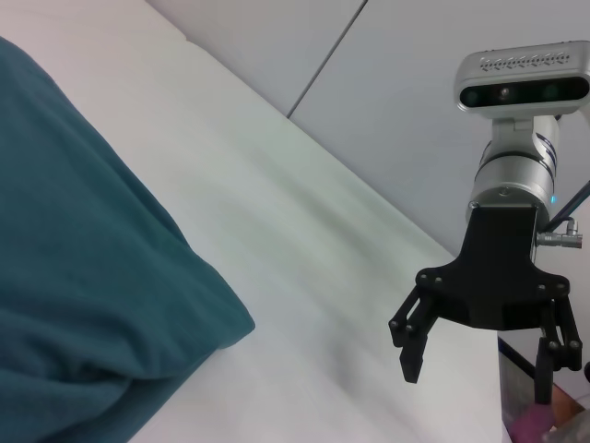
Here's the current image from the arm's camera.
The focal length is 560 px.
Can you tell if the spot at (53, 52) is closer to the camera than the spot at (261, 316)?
No
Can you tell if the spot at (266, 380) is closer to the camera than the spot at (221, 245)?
Yes
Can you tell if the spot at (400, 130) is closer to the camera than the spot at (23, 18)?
No
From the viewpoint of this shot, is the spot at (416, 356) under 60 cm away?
Yes
